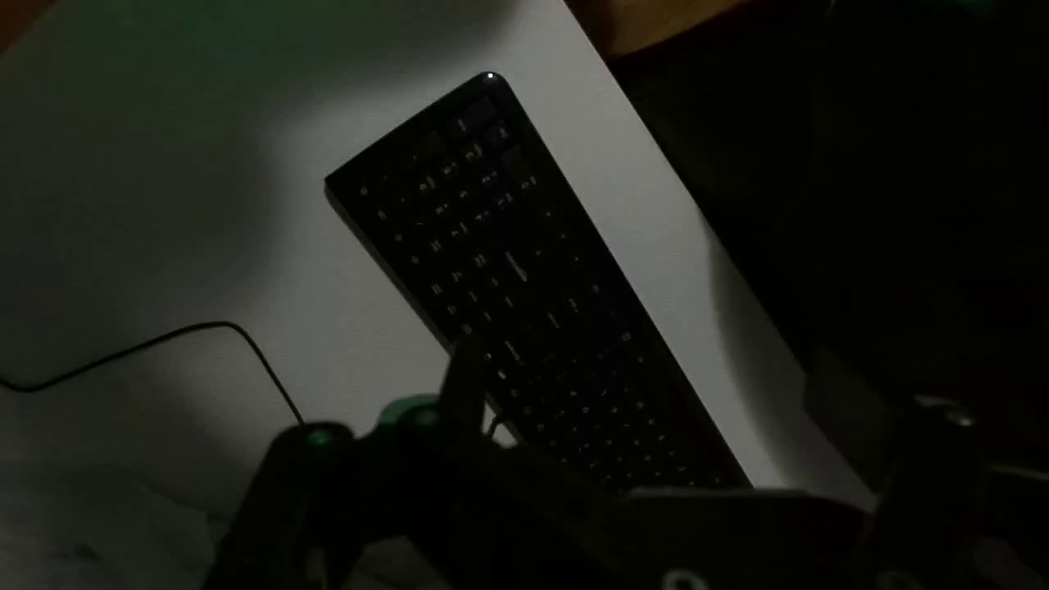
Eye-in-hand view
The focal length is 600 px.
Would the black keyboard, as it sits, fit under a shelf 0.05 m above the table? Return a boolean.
true
